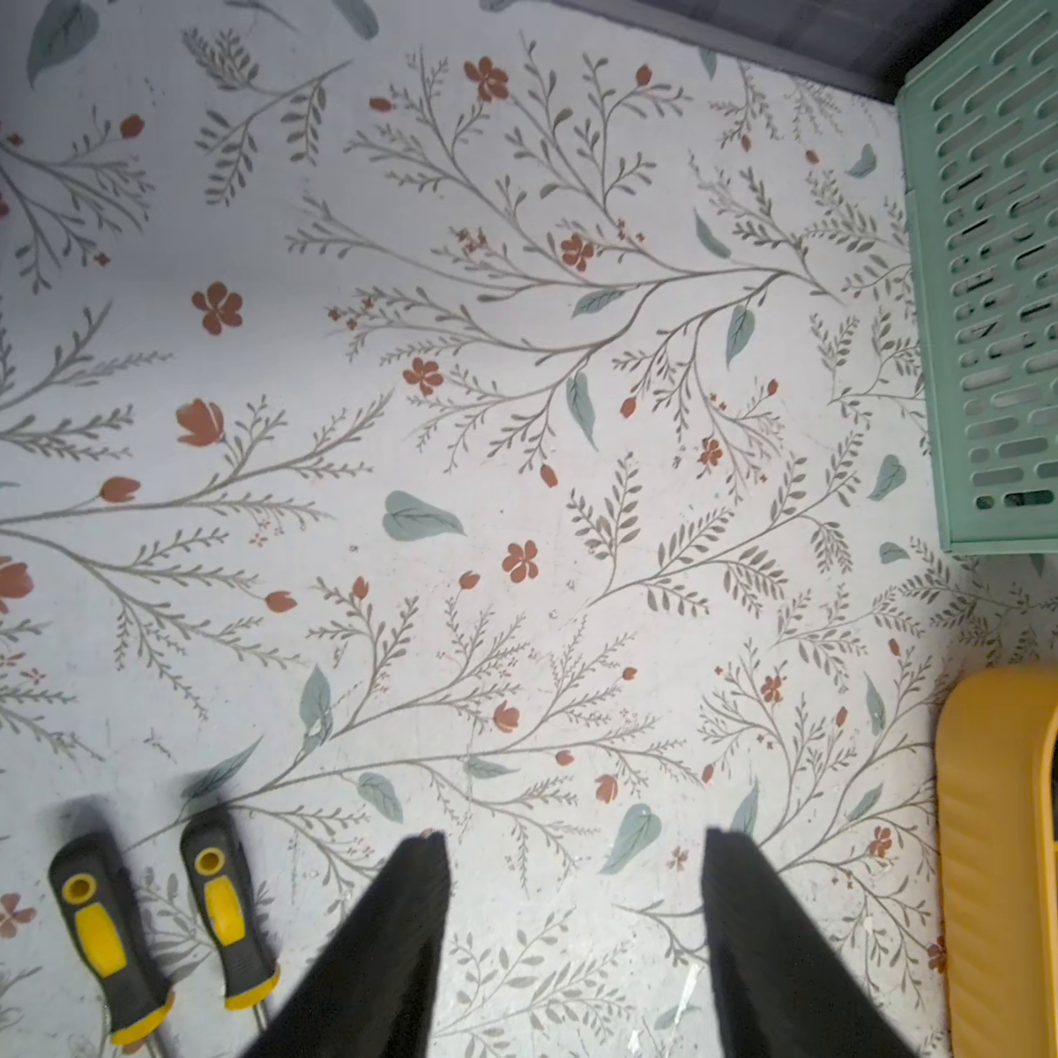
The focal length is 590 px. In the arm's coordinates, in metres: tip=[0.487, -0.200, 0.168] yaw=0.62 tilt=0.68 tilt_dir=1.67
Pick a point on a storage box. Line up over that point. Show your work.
Storage box: pixel (995, 870)
Going straight down, the gripper lands at: (425, 707)
Error right in the picture ~ 0.267 m
Error up in the picture ~ -0.084 m
Picture right, in the arm's axes = (cos(yaw), sin(yaw)) = (cos(0.62), sin(0.62)) = (0.814, 0.581)
Picture up, in the arm's axes = (-sin(yaw), cos(yaw)) = (-0.581, 0.814)
Move = error right * picture right + error up * picture up = 0.267 * (0.814, 0.581) + (-0.084) * (-0.581, 0.814) = (0.266, 0.087) m
Target = tip + move = (0.487, -0.200) + (0.266, 0.087) = (0.753, -0.113) m
Distance to move = sqrt(0.266**2 + 0.087**2) = 0.280 m
Lined up already (within 0.02 m)? 0.280 >= 0.02, so no
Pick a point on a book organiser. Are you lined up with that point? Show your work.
Book organiser: pixel (1023, 274)
Going straight down, the gripper lands at: (425, 707)
Error right in the picture ~ 0.272 m
Error up in the picture ~ 0.184 m
Picture right, in the arm's axes = (cos(yaw), sin(yaw)) = (cos(0.62), sin(0.62)) = (0.814, 0.581)
Picture up, in the arm's axes = (-sin(yaw), cos(yaw)) = (-0.581, 0.814)
Move = error right * picture right + error up * picture up = 0.272 * (0.814, 0.581) + 0.184 * (-0.581, 0.814) = (0.115, 0.308) m
Target = tip + move = (0.487, -0.200) + (0.115, 0.308) = (0.602, 0.108) m
Distance to move = sqrt(0.115**2 + 0.308**2) = 0.329 m
Lined up (within 0.02 m)? 0.329 >= 0.02, so no
